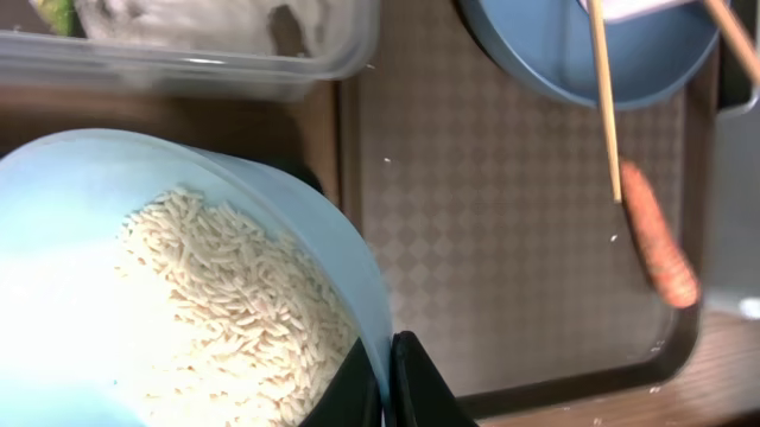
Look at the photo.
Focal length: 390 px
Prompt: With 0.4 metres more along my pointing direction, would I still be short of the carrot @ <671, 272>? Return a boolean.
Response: False

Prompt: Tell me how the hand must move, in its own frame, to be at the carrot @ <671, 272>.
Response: Go 0.219 metres right, 0.094 metres down and 0.170 metres forward.

